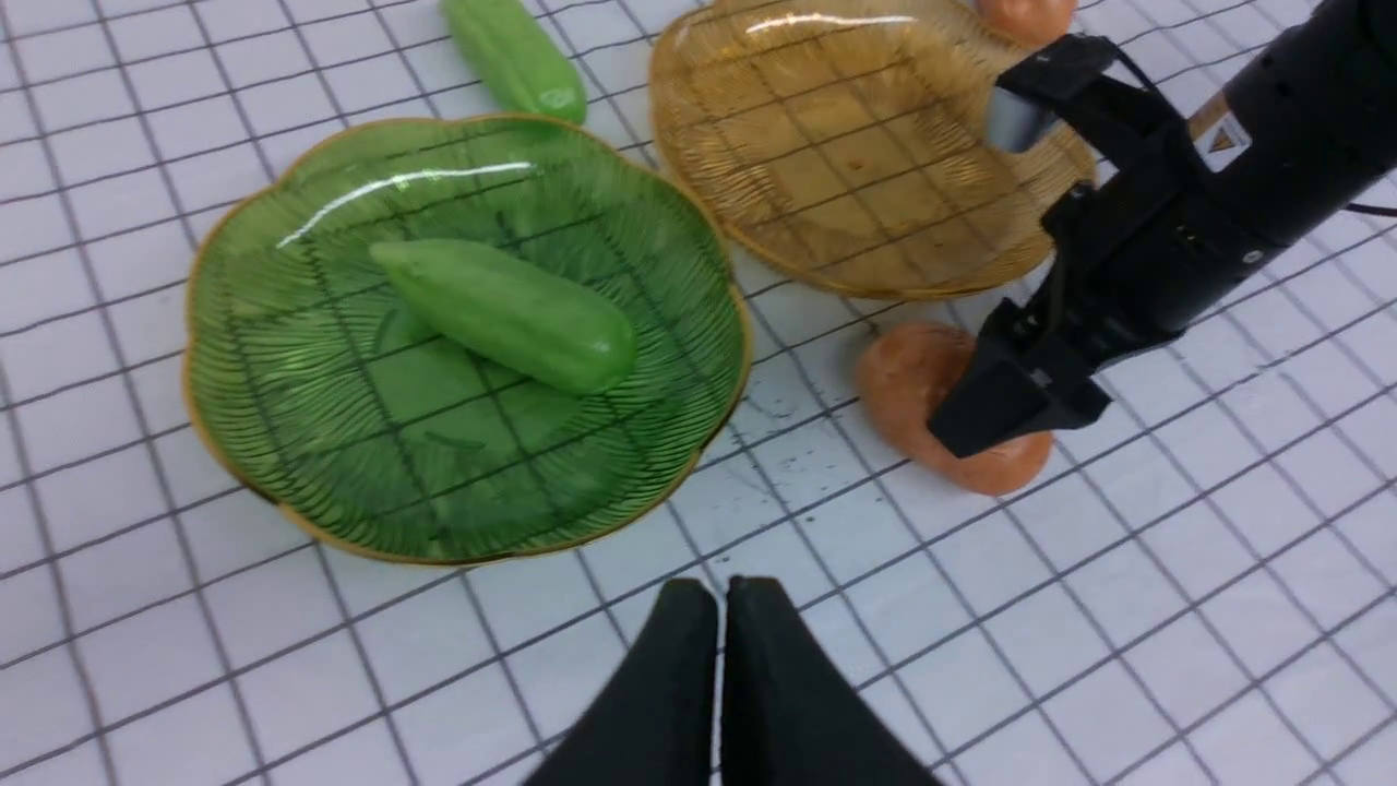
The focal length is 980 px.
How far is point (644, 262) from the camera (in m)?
0.512
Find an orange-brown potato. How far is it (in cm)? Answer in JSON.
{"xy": [910, 377], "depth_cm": 44.3}
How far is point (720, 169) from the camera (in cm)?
56.1
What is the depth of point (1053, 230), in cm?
38.9
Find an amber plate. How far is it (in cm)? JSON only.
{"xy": [851, 164], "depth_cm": 57.9}
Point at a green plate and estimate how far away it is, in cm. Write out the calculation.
Location: (327, 457)
Edges: (185, 351), (744, 331)
Size in pixels = √((744 − 185)² + (351 − 331)²) = 559 px
Real size ≈ 24.3 cm
Depth = focal length × real size / size in pixels = 980 × 24.3 / 559 = 42.6 cm
